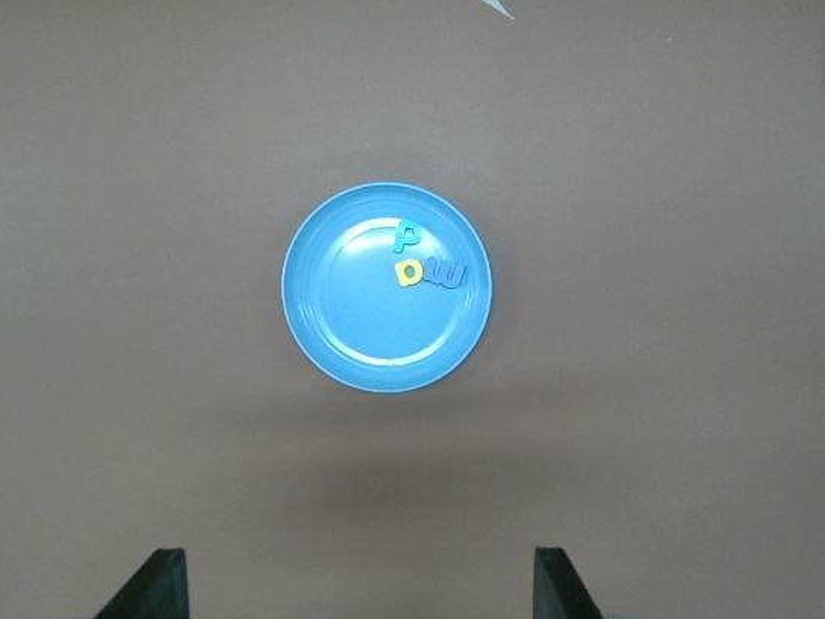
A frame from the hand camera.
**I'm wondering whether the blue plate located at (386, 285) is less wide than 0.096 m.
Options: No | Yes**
No

